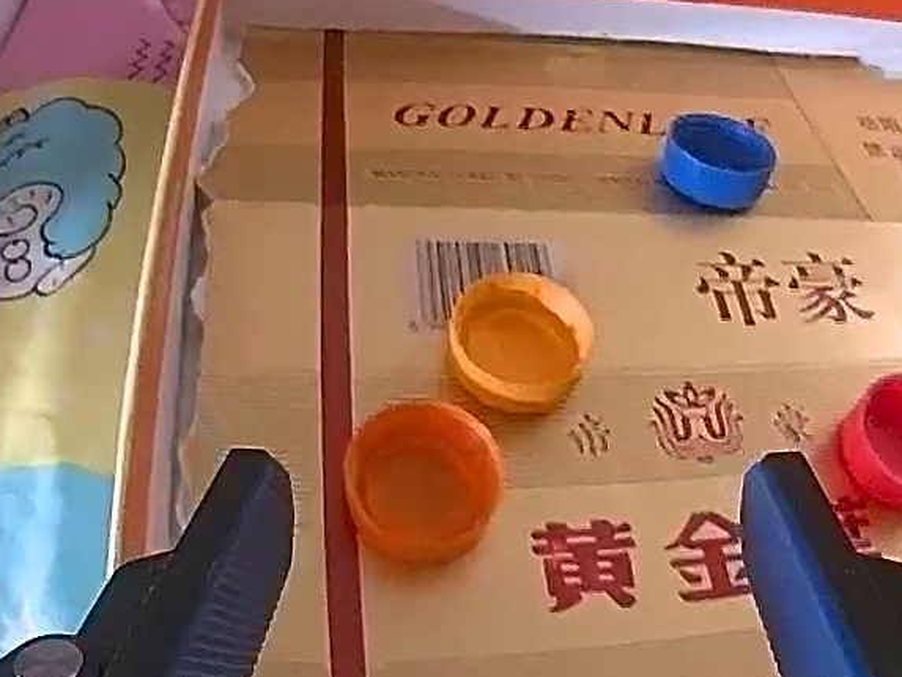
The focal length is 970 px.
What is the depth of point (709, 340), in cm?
22.5
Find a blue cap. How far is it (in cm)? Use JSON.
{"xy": [720, 158], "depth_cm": 26.9}
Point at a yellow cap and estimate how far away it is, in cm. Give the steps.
Position in the image: (520, 336)
Edge pixels: (454, 310), (579, 373)
Size in pixels = √((579 - 454)² + (373 - 310)²) = 140 px
Real size ≈ 3.0 cm
Depth = focal length × real size / size in pixels = 970 × 3.0 / 140 = 20.8 cm
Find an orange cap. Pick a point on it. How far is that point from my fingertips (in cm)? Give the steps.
Where the fingertips would meet: pixel (522, 470), depth ≈ 13.1 cm
Orange cap: pixel (424, 471), depth ≈ 18.4 cm
Forward = object depth - fingertip depth = 18.4 - 13.1 = 5.3 cm
Right of the fingertips ≈ -1.9 cm
Down from the fingertips ≈ 1.5 cm
Total distance = √(forward² + right² + down²) = √(5.3² + (-1.9)² + 1.5²) = 5.8 cm
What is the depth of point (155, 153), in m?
0.249
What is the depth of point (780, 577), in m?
0.101
